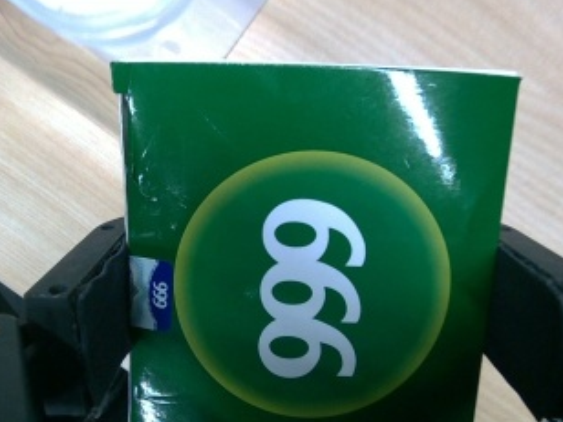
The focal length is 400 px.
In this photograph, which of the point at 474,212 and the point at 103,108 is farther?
the point at 103,108

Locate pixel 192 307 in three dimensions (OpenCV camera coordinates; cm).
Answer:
(-1.8, 2.0, 8.1)

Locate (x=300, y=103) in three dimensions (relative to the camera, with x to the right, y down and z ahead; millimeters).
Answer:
(3, -20, 74)

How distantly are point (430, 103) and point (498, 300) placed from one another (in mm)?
41

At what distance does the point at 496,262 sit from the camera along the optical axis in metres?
0.081

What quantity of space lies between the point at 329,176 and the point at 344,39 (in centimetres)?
17.6

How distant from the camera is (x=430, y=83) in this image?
0.240 feet

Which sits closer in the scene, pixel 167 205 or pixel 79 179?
pixel 167 205

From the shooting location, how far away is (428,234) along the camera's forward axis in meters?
0.078

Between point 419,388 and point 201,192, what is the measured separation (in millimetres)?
60

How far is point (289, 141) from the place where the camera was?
0.075m

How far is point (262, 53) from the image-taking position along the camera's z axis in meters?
0.223

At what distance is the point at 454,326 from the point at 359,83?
52 mm

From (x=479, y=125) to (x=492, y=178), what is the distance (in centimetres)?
1.0

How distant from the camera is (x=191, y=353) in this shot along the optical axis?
0.082 m

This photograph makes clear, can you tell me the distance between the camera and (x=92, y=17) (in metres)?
0.218

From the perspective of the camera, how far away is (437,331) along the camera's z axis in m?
0.082

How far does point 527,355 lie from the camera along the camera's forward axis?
0.074 m

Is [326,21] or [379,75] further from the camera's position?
[326,21]

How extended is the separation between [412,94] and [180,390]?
76 mm

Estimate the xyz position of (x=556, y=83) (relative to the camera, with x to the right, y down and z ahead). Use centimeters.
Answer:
(15.5, -7.2, 23.0)
